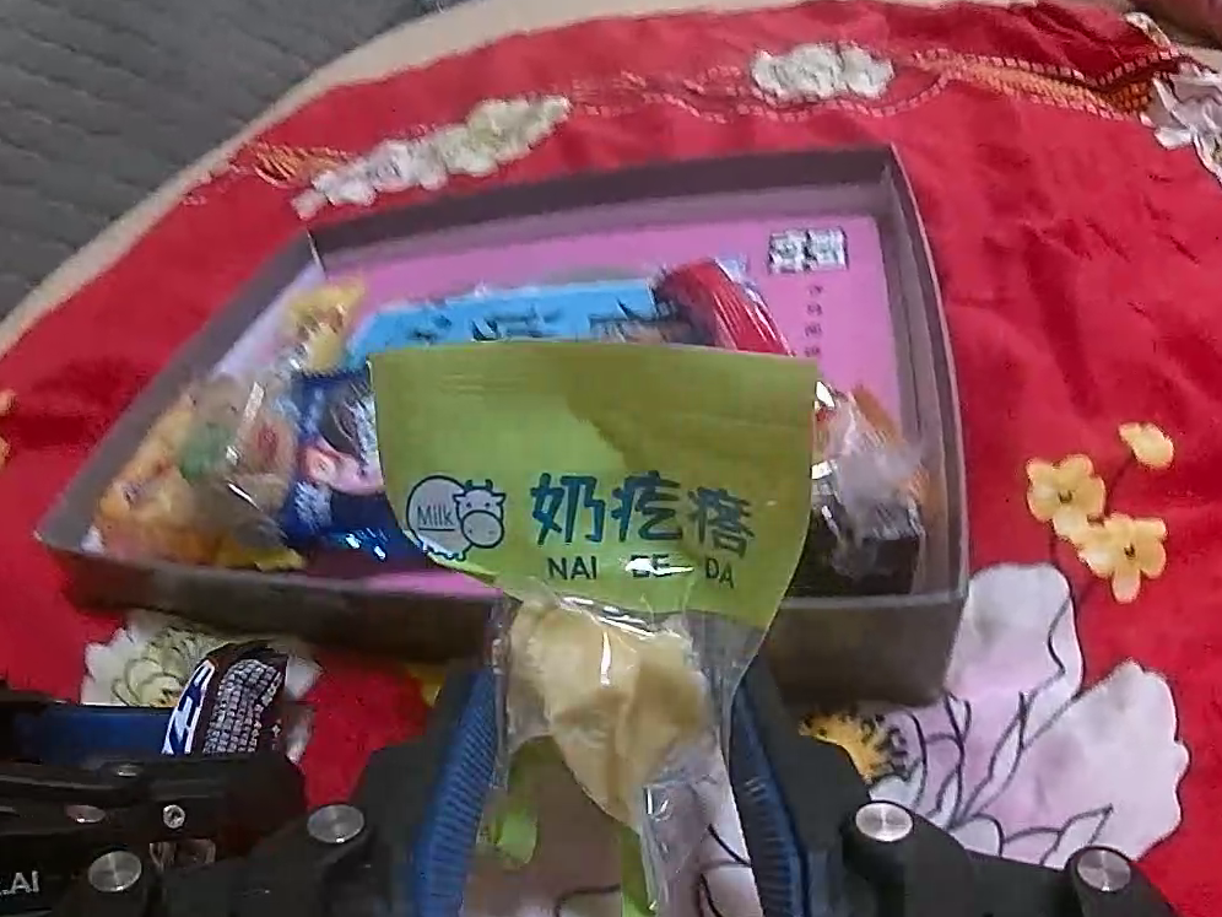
### Would the green packet make it through a 2cm-wide passage?
A: No B: Yes
A: No

### Need the closer of the green packet and the box to the camera.
A: the box B: the green packet
B: the green packet

